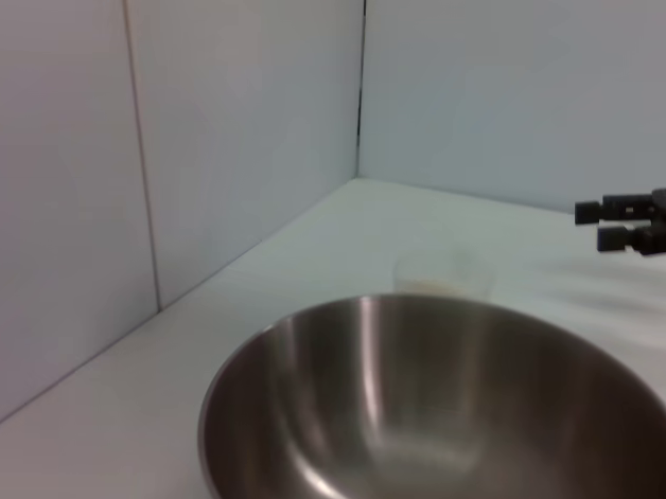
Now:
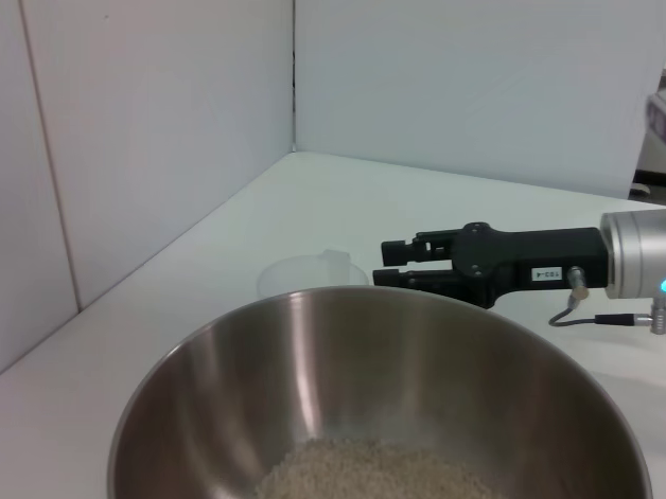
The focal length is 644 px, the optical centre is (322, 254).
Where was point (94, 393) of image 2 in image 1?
[177, 380]
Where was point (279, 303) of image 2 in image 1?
[351, 305]
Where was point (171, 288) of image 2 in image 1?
[243, 295]
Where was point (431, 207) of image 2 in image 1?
[486, 236]
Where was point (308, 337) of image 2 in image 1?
[375, 338]
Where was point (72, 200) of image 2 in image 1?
[166, 208]
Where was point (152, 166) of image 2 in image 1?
[232, 183]
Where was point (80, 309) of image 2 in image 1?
[160, 309]
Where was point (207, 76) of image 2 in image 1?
[285, 105]
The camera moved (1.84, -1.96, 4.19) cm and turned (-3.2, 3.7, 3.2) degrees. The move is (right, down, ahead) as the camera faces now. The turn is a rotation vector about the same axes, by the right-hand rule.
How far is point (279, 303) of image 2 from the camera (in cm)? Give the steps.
In image 1: (351, 305)
Lens distortion: small
With the camera's turn undone = (351, 305) rotated by (3.2, -3.7, -3.2) degrees = (311, 268)
Shift in y = 268 - 303 = -35 px
Pixels from centre = 268 - 254 = 14 px
Depth = (focal length * move down - pixels from centre * move ahead) / shift = (644 * (-1.96) - 14 * 4.19) / (-35) = (-1262.24 - 58.66) / (-35) = -1320.9 / (-35) = 37.7 cm
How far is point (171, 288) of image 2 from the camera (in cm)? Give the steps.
In image 1: (243, 295)
Lens distortion: small
With the camera's turn undone = (243, 295) rotated by (3.2, -3.7, -3.2) degrees = (202, 265)
Shift in x = 202 - 171 = 31 px
Pixels from centre = 202 - 322 = -120 px
Depth = (focal length * move right - pixels from centre * move ahead) / shift = (644 * 1.84 - (-120) * 4.19) / 31 = (1184.96 - (-502.8)) / 31 = 1687.76 / 31 = 54.4 cm
